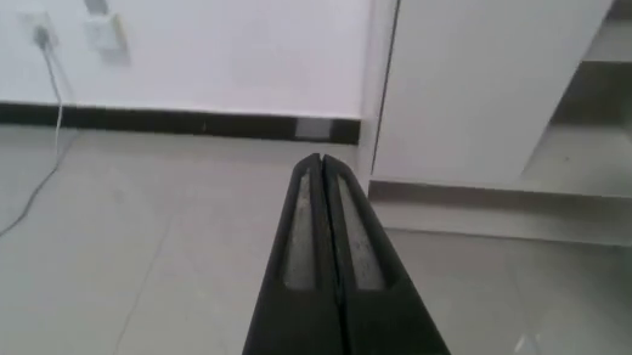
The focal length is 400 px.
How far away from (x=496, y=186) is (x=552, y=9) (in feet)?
0.86

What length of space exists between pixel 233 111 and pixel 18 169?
1.550ft

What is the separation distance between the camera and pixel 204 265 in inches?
25.07

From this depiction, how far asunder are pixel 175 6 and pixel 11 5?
1.066ft

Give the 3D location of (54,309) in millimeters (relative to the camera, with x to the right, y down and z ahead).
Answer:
(-406, 204, 576)

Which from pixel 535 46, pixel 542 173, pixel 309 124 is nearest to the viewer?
pixel 535 46

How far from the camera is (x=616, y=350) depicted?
57.2 cm

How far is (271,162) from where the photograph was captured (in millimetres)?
805

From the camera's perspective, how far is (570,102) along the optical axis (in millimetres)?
748

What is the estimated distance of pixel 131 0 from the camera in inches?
27.11

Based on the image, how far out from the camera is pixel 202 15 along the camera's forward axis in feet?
2.29

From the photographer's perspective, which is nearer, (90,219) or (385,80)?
(385,80)

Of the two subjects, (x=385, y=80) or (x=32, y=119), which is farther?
(x=32, y=119)

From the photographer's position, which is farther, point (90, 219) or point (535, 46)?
point (90, 219)

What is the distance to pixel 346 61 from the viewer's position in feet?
2.43

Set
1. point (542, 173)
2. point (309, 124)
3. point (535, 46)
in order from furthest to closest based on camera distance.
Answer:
1. point (309, 124)
2. point (542, 173)
3. point (535, 46)

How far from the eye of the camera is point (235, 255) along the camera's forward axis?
652mm

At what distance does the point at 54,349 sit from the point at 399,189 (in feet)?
2.00

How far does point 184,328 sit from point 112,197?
0.32 metres

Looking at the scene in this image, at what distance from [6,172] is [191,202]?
42.3 cm

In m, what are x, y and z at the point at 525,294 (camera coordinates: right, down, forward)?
(0.323, 0.182, 0.628)

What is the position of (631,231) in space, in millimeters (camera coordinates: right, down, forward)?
(512, 89, 673)

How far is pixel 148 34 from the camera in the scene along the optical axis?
0.73 m
